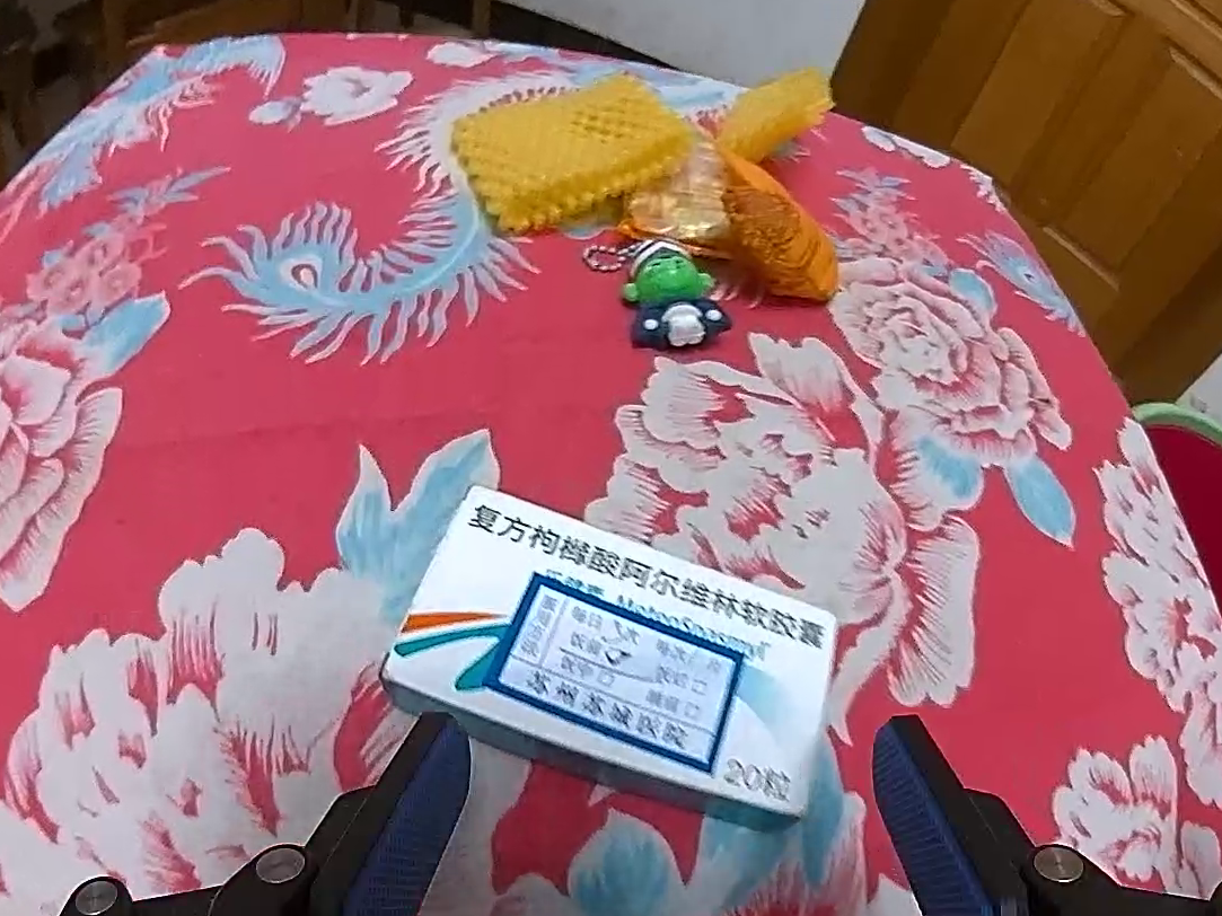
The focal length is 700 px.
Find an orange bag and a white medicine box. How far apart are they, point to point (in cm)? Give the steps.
Orange bag: at (773, 221), depth ≈ 21.8 cm
White medicine box: at (613, 661), depth ≈ 13.9 cm
Offset across the image ≈ 14.0 cm
Depth offset = 21.8 - 13.9 = 7.9 cm
Straight-line distance = √(offset across the image² + depth offset²) = √(14.0² + 7.9²) = 16.1 cm
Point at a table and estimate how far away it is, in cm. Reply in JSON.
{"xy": [128, 469], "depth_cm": 14.7}
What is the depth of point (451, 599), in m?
0.14
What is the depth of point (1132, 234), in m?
1.20
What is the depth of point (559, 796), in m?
0.14
